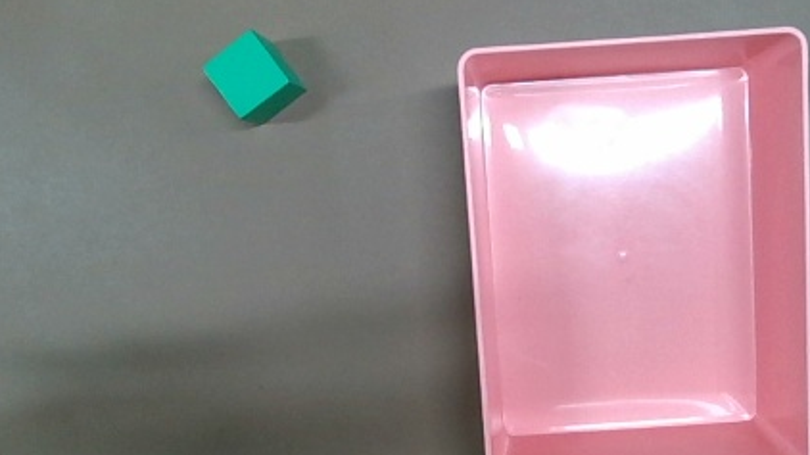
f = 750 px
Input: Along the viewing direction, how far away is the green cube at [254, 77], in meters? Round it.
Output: 0.56
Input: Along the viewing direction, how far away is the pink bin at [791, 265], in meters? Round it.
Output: 0.55
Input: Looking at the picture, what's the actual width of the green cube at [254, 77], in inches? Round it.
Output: 2
